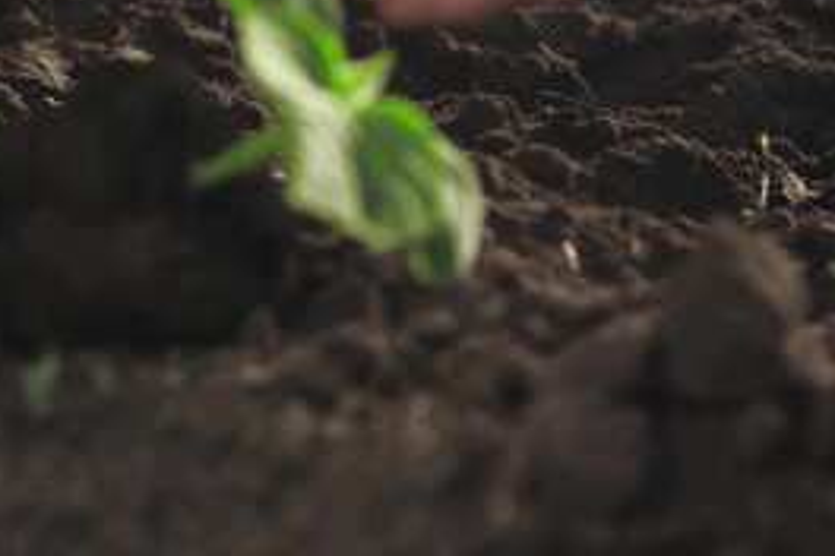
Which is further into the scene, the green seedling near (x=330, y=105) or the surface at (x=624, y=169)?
The surface at (x=624, y=169) is farther.
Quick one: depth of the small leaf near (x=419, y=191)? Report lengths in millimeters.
Its depth is about 645 millimeters.
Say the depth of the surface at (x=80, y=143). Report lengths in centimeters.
The surface at (x=80, y=143) sits about 67.5 centimeters away.
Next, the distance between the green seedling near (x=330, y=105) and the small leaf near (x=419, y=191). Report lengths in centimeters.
Approximately 2.4 centimeters.
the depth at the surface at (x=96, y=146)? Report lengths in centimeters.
It's 67.4 centimeters away.
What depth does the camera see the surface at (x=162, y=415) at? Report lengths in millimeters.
Its depth is about 648 millimeters.
